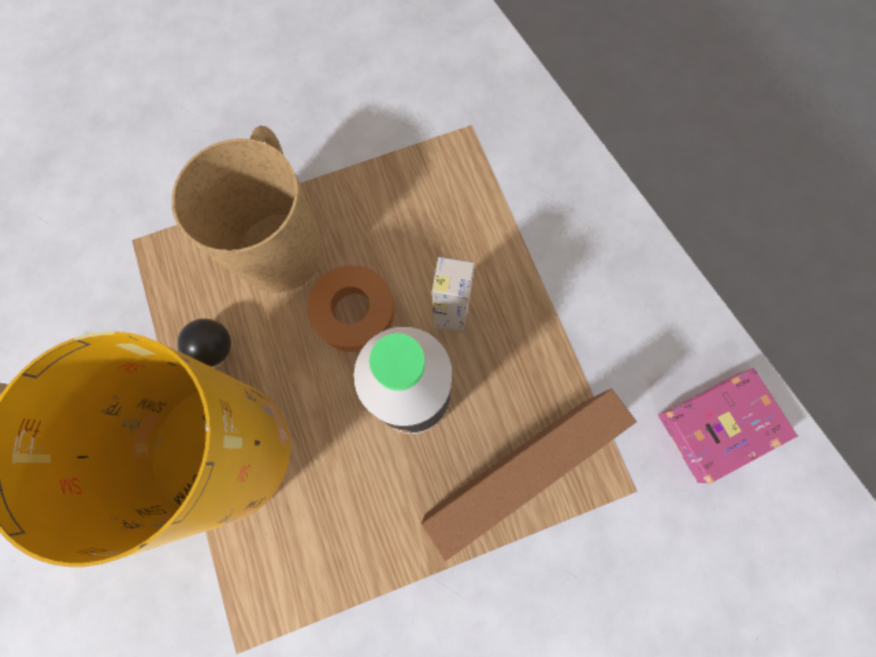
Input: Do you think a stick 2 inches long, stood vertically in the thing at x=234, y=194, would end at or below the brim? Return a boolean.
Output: true
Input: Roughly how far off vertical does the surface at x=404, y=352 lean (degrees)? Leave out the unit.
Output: 90
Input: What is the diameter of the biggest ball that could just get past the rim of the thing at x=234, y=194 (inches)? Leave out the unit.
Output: 3
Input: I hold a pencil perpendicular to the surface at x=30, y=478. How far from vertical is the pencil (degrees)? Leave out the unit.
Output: 89
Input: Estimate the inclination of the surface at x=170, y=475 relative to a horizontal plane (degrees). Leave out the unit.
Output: 0
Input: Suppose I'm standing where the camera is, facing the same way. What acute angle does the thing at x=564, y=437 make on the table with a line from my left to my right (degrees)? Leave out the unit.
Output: 34
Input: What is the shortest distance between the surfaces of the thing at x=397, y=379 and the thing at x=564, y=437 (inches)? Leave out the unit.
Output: 2
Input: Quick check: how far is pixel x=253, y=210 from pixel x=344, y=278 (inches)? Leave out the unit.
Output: 4
